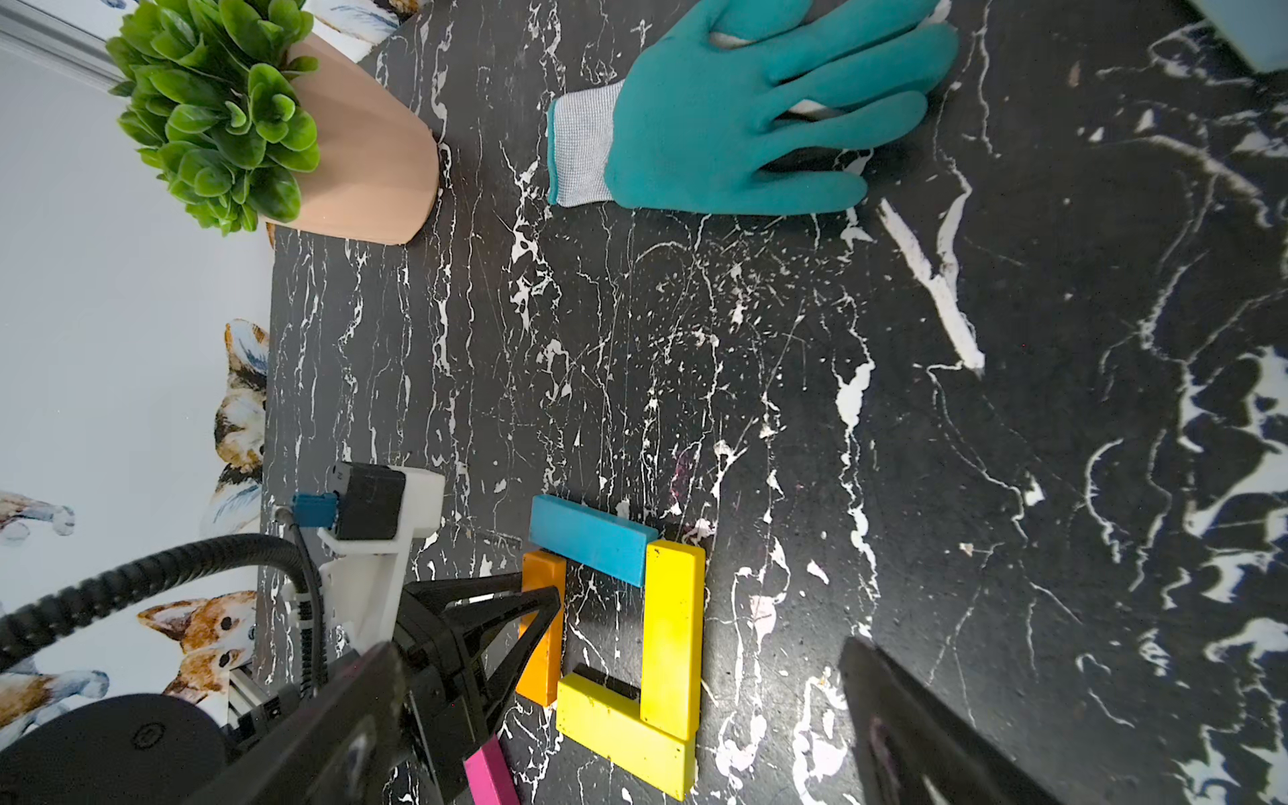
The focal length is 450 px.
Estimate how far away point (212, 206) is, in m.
0.287
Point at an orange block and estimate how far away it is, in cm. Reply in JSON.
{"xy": [543, 565], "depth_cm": 29.2}
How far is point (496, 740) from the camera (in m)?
0.333
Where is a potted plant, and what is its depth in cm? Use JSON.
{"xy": [270, 132], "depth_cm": 26.1}
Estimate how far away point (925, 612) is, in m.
0.191
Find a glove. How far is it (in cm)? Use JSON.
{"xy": [673, 138], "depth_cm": 24.4}
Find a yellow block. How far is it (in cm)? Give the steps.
Position in the image: (601, 722)
Edge pixels: (558, 694), (695, 773)
Apparent size = sqrt((695 - 558)**2 + (773 - 694)**2) = 158 px
True size ~ 9.1 cm
Distance = focal length * true size / apparent size = 450 * 9.1 / 158 = 25.9 cm
